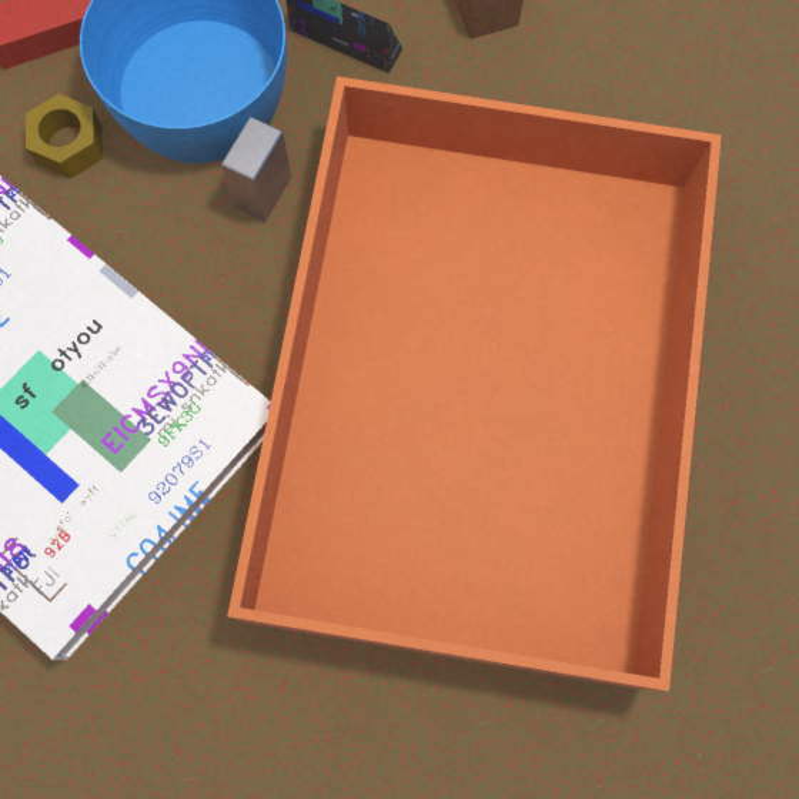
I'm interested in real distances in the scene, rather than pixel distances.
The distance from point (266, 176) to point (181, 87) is 0.103 m.
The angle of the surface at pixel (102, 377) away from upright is 90 deg.
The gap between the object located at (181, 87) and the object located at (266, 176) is 0.005 m.
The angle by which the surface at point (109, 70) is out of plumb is 13 deg.
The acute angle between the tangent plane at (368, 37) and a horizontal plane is 90 deg.
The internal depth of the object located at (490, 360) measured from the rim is 0.054 m.
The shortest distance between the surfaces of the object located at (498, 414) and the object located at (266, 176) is 0.023 m.
